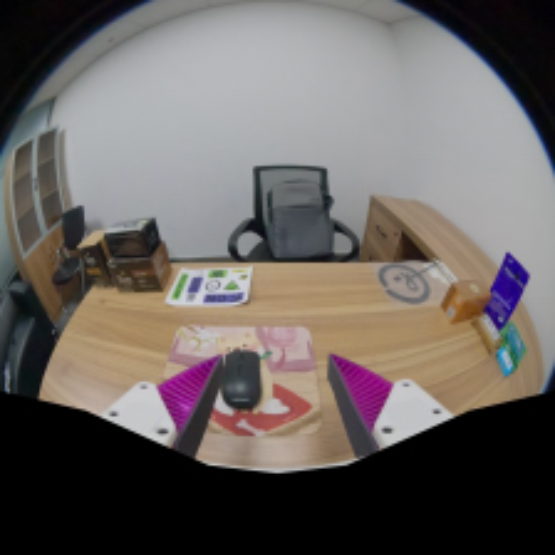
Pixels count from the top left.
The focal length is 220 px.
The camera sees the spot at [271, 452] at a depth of 22.3 centimetres.
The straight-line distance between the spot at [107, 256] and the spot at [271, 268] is 45.5 centimetres.
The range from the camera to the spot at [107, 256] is 44.3 centimetres.
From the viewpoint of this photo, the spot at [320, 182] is 112.3 centimetres away.
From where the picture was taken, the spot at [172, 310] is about 43.6 centimetres away.
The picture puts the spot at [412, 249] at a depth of 92.0 centimetres.
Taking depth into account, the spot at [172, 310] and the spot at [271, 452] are 35.0 centimetres apart.
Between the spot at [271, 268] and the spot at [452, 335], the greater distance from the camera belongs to the spot at [271, 268].
